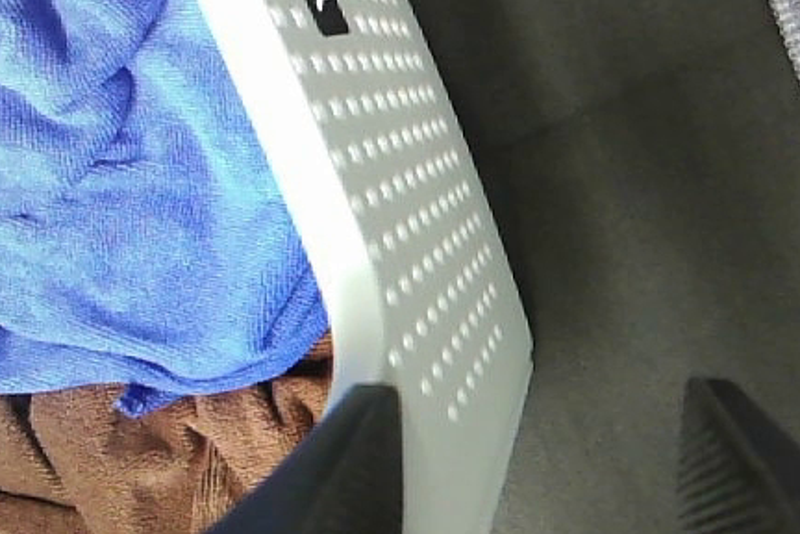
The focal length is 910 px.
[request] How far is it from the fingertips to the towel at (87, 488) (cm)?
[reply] Roughly 20.9 centimeters.
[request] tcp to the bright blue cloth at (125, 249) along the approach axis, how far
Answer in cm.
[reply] Around 15.0 centimeters to go.
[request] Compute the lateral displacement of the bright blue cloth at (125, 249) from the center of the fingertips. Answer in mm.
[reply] 119 millimeters to the left.
